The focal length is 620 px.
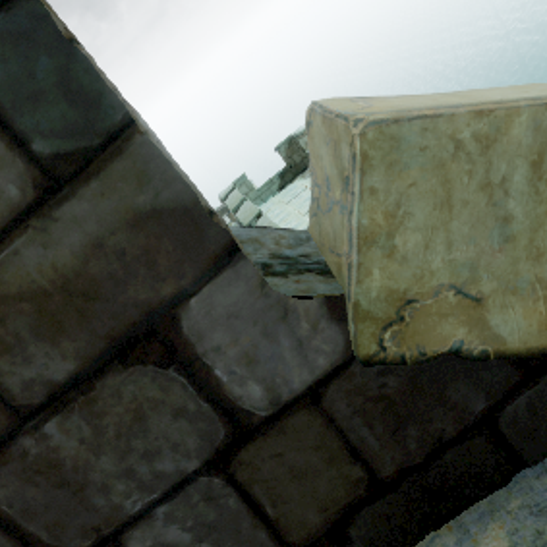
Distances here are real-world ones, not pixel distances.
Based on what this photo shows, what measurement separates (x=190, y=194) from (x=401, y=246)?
44 centimetres

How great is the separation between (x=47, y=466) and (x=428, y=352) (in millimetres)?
871

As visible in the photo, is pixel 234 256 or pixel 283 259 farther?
pixel 283 259

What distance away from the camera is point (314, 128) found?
1620 millimetres

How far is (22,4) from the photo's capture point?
1.10 meters

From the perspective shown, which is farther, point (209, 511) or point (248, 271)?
point (209, 511)

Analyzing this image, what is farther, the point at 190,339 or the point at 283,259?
the point at 283,259

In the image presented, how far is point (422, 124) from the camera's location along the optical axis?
1.24 m

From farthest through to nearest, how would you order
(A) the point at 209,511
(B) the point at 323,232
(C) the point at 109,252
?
(B) the point at 323,232 → (A) the point at 209,511 → (C) the point at 109,252

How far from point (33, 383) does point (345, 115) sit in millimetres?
849

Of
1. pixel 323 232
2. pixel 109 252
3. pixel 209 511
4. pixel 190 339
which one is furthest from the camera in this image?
pixel 323 232

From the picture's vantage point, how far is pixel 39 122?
1129 mm

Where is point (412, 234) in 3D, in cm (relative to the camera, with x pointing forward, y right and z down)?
(130, 27, -7)

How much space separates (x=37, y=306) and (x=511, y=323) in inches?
38.7

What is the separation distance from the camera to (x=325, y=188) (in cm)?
153

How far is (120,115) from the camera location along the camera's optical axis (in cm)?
118

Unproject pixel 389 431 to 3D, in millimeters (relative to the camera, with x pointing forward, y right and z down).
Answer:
(1428, 254, 363)

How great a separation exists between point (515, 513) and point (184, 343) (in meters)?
0.84

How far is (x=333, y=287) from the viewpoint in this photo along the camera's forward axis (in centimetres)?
139

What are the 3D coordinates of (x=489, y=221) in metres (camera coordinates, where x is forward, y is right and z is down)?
(1.31, 0.42, -0.10)

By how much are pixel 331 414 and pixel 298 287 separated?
0.30 m

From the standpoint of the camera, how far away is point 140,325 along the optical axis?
4.18 feet

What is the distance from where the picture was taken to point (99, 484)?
4.37ft
